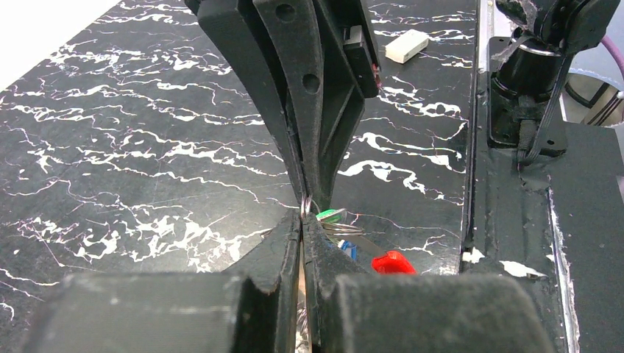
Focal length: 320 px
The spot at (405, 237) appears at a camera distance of 11.0 in.
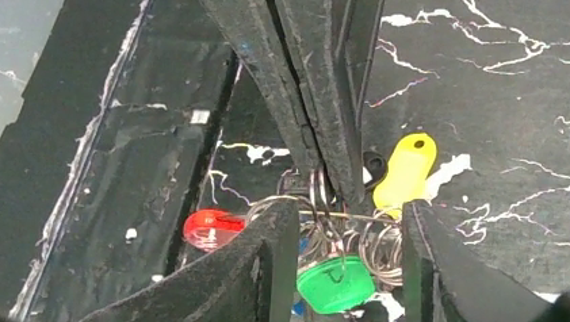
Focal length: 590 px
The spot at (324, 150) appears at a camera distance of 6.1 in.
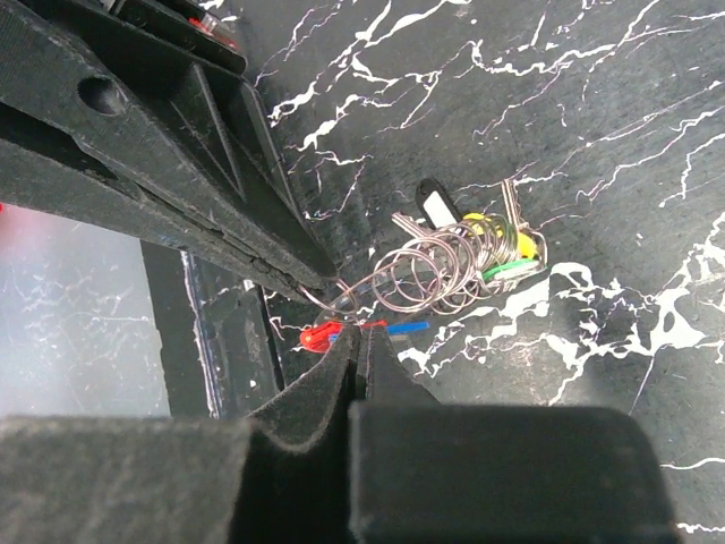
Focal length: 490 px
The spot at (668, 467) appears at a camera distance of 1.2 in.
